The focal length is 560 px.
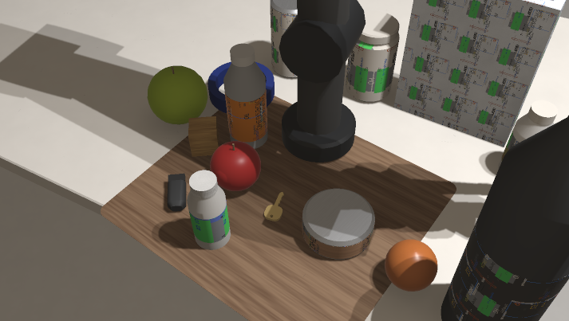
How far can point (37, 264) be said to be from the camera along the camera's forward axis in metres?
1.569

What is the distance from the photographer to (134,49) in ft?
3.060

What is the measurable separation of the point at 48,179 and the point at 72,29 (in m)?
0.347

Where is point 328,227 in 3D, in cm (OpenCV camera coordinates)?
(5.0, 7.7, 64.2)

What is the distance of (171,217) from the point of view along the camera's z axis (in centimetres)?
69.6

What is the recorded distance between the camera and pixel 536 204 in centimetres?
40.7

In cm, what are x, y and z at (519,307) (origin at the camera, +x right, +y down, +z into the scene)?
(20.6, 12.9, 49.1)

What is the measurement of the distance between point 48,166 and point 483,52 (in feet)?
1.925

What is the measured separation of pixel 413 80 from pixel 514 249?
1.249 ft

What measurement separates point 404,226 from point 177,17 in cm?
56.6

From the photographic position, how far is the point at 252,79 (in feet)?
2.283

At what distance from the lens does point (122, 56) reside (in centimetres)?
92.1

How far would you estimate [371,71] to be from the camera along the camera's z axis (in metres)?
0.790

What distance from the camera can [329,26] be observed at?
2.021 ft

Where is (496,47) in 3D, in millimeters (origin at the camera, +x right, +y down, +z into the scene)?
(256, -137, 682)

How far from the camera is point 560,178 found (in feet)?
1.294
